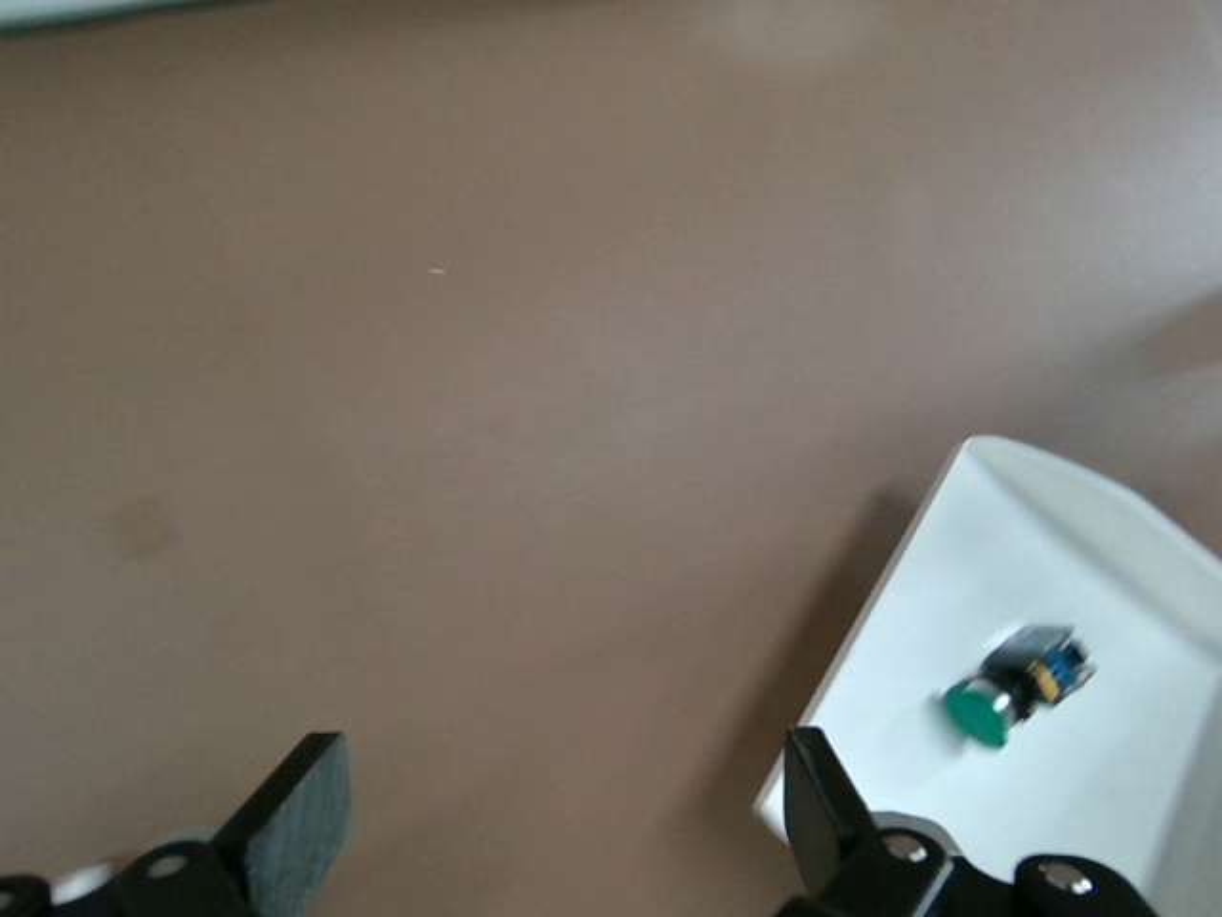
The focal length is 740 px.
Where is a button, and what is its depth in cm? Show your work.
Position in the image: (1014, 694)
Edge pixels: (956, 728), (1075, 638)
Apparent span = sqrt((1075 - 956)^2 + (728 - 638)^2) = 149 px
True span ≈ 10.1 cm
Distance = focal length * true span / apparent span = 740 * 10.1 / 149 = 50.2 cm
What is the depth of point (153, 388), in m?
0.406
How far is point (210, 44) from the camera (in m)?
0.443
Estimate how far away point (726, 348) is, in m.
0.508
